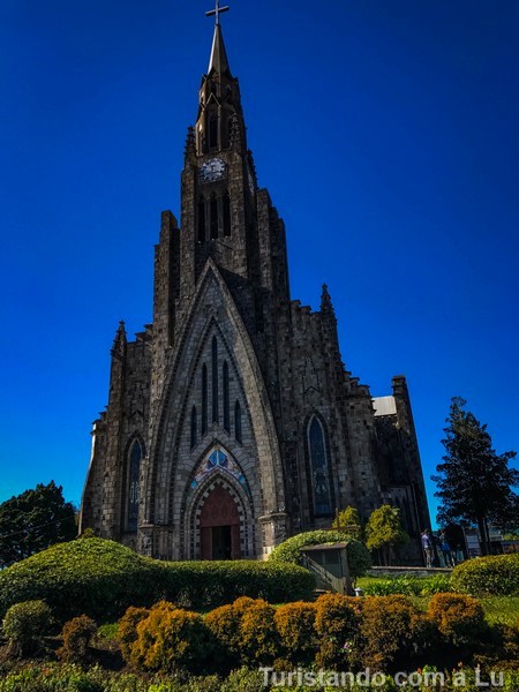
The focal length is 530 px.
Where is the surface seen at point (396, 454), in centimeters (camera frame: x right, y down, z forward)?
(1015, 810, 3919)

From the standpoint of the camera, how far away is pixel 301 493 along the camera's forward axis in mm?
28656

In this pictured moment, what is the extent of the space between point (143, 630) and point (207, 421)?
20.4 meters

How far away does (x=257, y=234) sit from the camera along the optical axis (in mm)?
35594

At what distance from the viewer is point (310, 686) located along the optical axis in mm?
9102

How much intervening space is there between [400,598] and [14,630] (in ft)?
26.9

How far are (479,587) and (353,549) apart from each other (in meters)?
5.39

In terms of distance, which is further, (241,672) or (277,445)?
(277,445)

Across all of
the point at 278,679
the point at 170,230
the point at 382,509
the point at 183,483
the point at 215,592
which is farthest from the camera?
the point at 170,230

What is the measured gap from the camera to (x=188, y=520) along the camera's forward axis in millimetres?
29766

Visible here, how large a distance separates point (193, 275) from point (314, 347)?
31.9 ft

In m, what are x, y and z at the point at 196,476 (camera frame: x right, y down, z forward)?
(-3.61, 7.53, 30.33)

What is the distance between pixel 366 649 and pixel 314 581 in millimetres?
7539

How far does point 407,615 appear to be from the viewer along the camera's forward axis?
32.5 feet

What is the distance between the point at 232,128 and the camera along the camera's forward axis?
3925 cm

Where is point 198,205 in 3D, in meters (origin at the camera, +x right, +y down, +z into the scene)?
(-4.37, -10.10, 38.03)

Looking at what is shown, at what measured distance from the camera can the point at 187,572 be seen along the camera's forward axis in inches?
610

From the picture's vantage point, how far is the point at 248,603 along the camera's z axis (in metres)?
11.3

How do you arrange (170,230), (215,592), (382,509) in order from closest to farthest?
(215,592) < (382,509) < (170,230)

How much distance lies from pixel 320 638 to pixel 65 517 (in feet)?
136

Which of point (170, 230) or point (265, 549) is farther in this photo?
point (170, 230)

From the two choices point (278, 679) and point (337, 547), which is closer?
point (278, 679)

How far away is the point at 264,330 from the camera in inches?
1268
